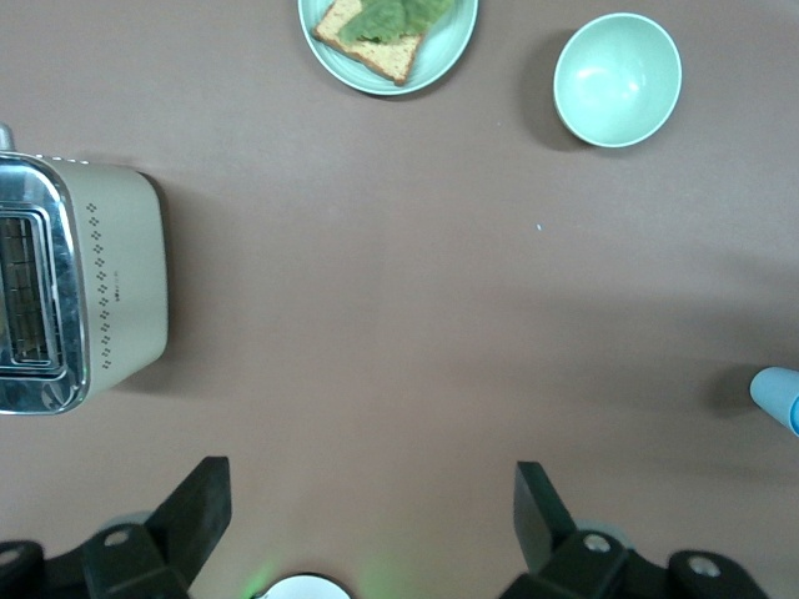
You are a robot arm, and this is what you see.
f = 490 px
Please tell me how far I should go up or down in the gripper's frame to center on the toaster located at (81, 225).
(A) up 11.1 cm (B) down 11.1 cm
(A) up 11.1 cm
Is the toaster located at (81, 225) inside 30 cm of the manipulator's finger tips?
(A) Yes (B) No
(B) No
